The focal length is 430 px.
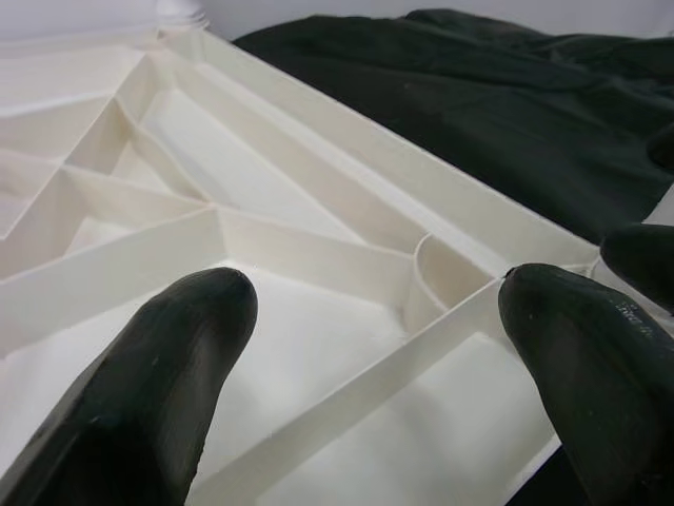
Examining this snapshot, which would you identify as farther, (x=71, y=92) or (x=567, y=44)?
(x=567, y=44)

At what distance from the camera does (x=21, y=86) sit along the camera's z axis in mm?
305

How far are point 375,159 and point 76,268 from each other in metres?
0.158

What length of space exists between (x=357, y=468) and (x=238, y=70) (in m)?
0.297

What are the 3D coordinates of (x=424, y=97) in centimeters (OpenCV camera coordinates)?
(7.2, -12.9, 36.1)

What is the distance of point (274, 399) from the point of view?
146 mm

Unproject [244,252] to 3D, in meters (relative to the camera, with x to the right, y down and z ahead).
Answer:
(-0.045, 0.001, 0.203)

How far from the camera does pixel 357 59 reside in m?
0.417

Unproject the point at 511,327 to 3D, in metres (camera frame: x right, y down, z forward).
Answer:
(0.040, 0.018, 0.099)

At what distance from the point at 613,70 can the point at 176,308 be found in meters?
0.476

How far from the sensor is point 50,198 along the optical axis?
0.199 m

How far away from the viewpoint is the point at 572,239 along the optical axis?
17.8cm

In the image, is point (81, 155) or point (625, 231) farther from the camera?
point (81, 155)

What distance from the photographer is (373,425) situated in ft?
0.491

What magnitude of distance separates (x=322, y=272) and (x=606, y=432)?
0.136 meters

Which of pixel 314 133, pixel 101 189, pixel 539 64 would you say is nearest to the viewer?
pixel 101 189

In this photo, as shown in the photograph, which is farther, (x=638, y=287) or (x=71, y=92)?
(x=71, y=92)

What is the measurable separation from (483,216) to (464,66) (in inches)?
10.64

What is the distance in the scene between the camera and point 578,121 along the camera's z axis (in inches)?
13.03

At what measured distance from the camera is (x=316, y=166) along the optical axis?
0.241m

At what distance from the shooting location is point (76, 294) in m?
0.172

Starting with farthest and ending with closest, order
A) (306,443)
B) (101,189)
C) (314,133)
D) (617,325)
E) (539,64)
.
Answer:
(539,64) → (314,133) → (101,189) → (306,443) → (617,325)
